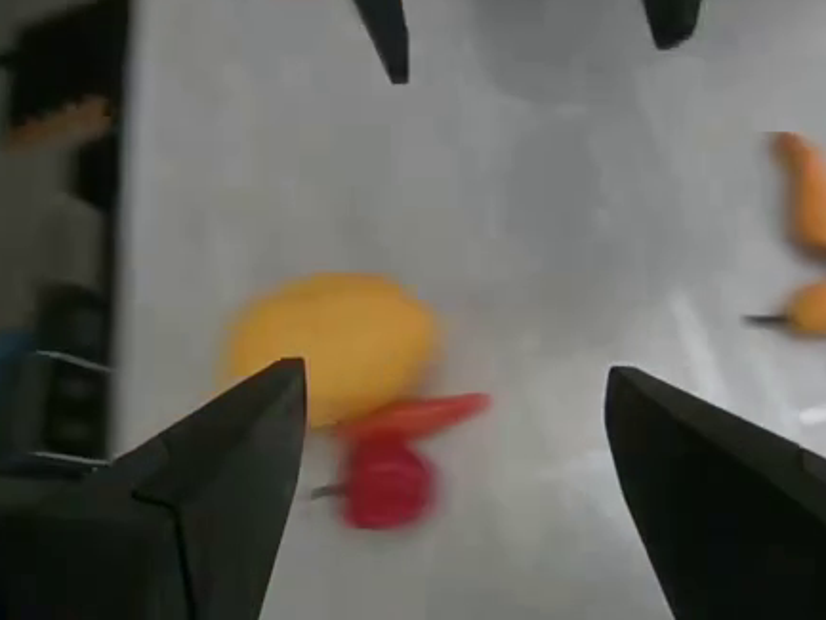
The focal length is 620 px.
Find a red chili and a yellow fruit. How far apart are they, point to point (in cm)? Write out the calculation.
Red chili: pixel (413, 418), depth ≈ 23.1 cm
Yellow fruit: pixel (346, 321), depth ≈ 20.9 cm
Difference in the image plane ≈ 4.4 cm
Depth difference = 23.1 − 20.9 = 2.2 cm
Total distance = √(difference in the image plane² + depth difference²) = √(4.4² + 2.2²) = 4.9 cm
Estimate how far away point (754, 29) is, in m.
0.28
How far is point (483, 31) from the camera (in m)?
0.31
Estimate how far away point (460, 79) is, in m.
0.30
